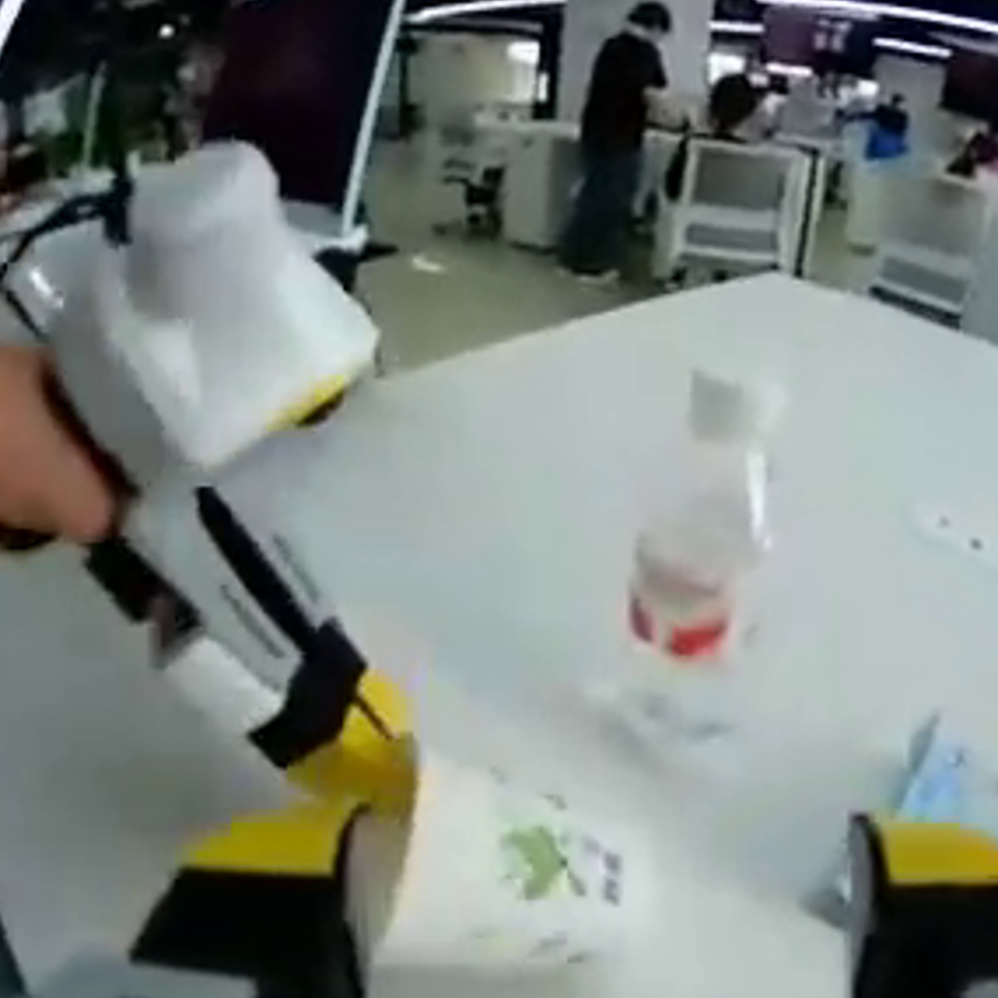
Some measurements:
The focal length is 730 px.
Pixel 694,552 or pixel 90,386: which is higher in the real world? pixel 90,386
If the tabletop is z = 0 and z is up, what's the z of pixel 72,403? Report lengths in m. 0.202 m
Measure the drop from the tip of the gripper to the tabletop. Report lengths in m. 0.156 m
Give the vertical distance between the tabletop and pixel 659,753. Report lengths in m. 0.000 m
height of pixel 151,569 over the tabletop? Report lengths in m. 0.160 m
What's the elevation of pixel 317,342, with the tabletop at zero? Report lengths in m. 0.209 m
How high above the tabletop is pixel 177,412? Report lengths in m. 0.201 m
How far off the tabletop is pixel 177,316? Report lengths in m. 0.221 m
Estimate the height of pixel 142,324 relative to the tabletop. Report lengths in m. 0.220 m
